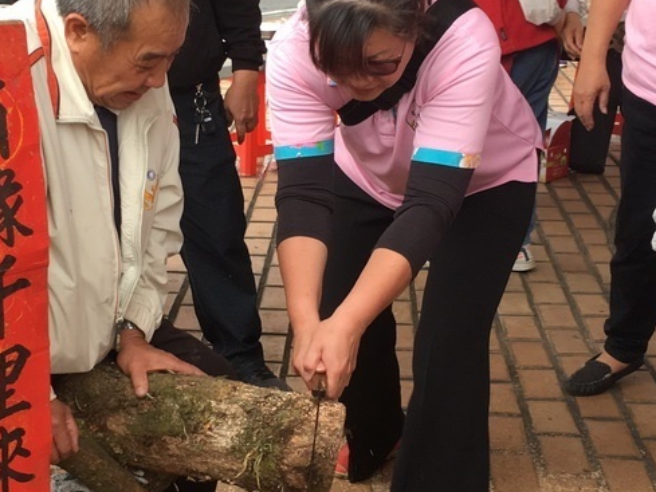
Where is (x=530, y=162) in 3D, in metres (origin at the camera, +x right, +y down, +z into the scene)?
(0.51, -0.21, 3.12)

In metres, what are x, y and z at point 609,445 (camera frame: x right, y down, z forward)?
(0.90, 0.64, 3.96)

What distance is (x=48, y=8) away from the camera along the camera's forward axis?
7.52 feet

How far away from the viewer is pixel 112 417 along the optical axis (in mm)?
2600

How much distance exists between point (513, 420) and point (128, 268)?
1.97m

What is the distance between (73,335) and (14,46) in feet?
2.05

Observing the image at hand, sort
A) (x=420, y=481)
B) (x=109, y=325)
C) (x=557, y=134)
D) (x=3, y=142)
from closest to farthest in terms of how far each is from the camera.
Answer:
(x=3, y=142)
(x=109, y=325)
(x=420, y=481)
(x=557, y=134)

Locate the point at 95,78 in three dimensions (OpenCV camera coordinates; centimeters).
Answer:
(-44, -32, 228)

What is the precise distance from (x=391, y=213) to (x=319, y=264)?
0.41 metres

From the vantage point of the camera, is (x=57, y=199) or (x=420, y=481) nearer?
(x=57, y=199)

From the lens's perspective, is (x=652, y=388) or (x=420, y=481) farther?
(x=652, y=388)

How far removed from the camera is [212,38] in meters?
4.04

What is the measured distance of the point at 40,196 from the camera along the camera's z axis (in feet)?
7.01

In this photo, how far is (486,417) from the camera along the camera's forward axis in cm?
301

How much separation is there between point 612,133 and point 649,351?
10.4 feet

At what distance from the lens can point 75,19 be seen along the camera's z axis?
87.7 inches

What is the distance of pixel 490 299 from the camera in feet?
9.91

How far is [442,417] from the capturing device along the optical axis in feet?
9.85

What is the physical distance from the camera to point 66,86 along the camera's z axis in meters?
2.24

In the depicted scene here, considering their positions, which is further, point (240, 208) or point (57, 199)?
point (240, 208)

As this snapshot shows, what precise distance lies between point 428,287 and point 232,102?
1486 mm

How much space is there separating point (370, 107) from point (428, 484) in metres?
0.95

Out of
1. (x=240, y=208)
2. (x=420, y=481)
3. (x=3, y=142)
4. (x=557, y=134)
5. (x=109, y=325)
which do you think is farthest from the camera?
(x=557, y=134)
